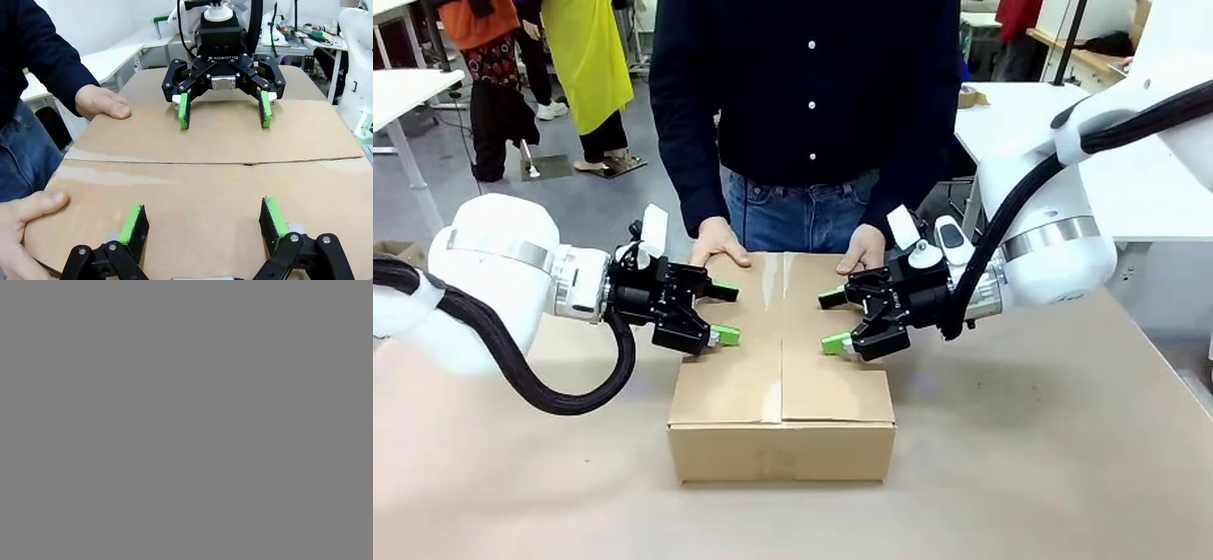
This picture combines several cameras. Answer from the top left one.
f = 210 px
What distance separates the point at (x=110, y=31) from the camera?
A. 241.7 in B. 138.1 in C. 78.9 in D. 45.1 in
C
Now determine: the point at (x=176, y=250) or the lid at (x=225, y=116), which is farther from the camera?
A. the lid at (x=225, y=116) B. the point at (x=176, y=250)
A
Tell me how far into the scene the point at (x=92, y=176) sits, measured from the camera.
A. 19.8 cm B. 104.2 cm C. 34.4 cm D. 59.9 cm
A
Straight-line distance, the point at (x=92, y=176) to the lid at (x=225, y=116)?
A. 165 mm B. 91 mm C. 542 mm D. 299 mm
A
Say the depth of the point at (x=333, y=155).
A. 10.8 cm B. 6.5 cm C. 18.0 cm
C
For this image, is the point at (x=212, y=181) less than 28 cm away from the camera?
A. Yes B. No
A
